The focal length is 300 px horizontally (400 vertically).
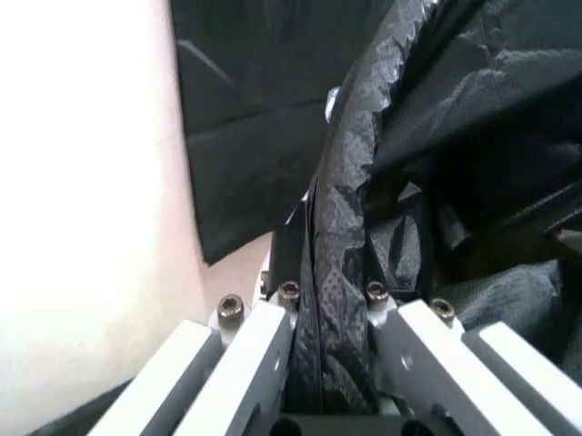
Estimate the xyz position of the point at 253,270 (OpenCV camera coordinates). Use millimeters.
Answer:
(-52, 54, 432)

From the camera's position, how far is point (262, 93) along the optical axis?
0.968ft

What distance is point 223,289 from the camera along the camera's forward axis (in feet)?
1.350

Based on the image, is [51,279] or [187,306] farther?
[187,306]

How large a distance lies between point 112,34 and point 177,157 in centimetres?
9.7

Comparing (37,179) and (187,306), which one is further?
(187,306)

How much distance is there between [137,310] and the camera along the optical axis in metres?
0.347

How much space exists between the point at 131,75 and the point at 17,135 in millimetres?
89

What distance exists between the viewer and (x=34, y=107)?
0.729 feet

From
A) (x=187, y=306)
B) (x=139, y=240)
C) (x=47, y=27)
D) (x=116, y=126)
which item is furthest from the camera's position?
(x=187, y=306)

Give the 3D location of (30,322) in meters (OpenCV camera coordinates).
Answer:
(-0.254, 0.074, 0.287)

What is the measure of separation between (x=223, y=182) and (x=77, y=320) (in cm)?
19.2

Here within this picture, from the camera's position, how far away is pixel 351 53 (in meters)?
0.335

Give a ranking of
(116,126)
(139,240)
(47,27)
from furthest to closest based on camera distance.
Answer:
(139,240)
(116,126)
(47,27)

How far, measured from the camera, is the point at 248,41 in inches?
10.56

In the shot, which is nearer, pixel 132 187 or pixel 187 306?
pixel 132 187

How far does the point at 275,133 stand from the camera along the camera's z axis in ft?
1.055

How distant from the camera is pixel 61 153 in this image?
0.243 meters

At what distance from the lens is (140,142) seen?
27.3cm

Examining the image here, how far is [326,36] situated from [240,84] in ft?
0.340

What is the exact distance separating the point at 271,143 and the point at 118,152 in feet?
0.487

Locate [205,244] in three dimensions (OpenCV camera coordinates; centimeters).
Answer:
(-9.0, 1.9, 32.1)

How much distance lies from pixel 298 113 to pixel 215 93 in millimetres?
98
